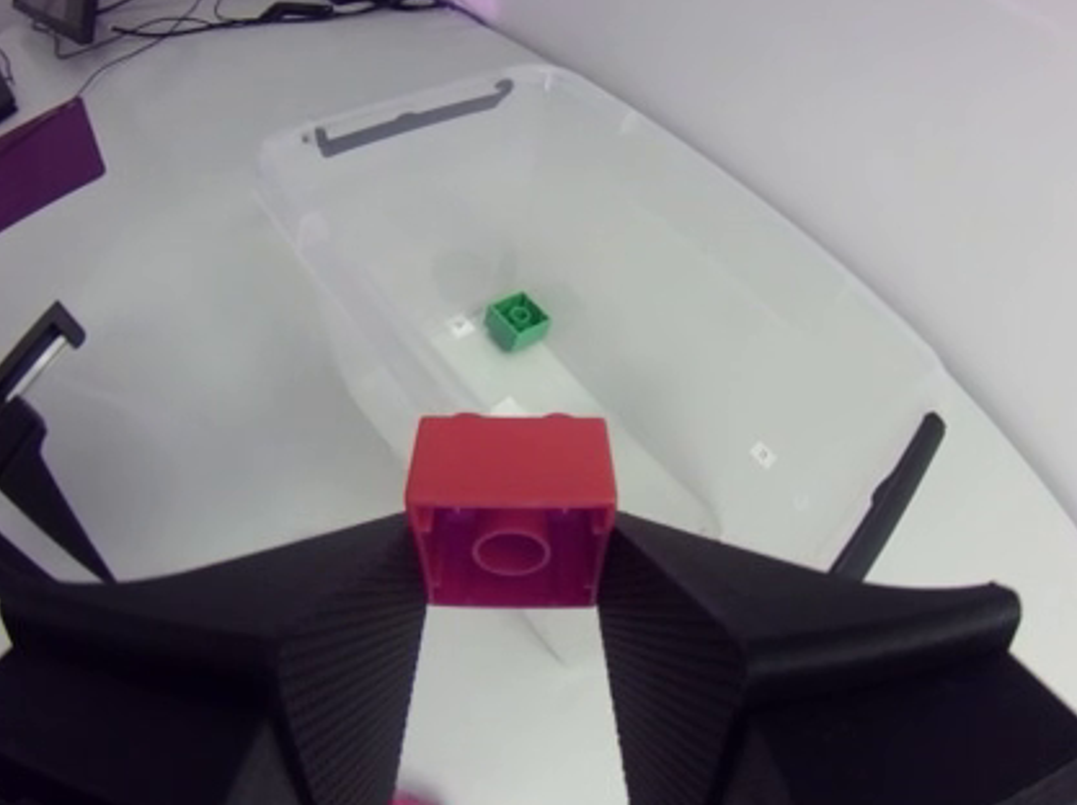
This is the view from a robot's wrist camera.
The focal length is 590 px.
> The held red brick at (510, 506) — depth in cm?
around 9.2 cm
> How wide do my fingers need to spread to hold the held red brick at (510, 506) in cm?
around 3.4 cm
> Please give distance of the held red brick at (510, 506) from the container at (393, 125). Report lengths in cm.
around 24.0 cm
